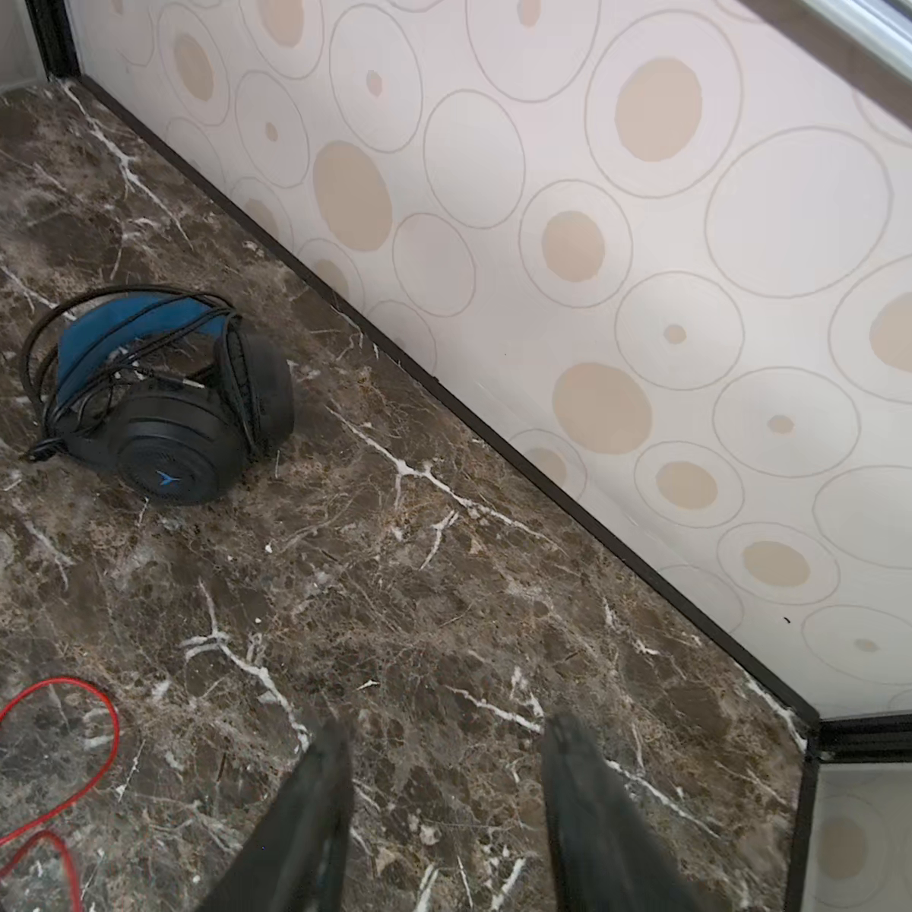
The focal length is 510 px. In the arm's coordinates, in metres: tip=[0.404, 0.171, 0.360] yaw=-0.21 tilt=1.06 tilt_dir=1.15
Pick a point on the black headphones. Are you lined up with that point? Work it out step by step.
Black headphones: at (163, 429)
Going straight down, the gripper lands at: (280, 778)
Offset right in the image ≈ -0.119 m
Offset up in the image ≈ 0.198 m
Image right, in the arm's axes = (cos(yaw), sin(yaw)) = (cos(-0.21), sin(-0.21)) = (0.978, -0.208)
Image up, in the arm's axes = (-sin(yaw), cos(yaw)) = (0.208, 0.978)
Move = offset right * image right + offset up * image up = -0.119 * (0.978, -0.208) + 0.198 * (0.208, 0.978) = (-0.075, 0.218) m
Target = tip + move = (0.404, 0.171) + (-0.075, 0.218) = (0.329, 0.389) m
Length of the move = sqrt((-0.075)^2 + 0.218^2) = 0.231 m
Lined up (within 0.02 m)? 0.231 >= 0.02, so no
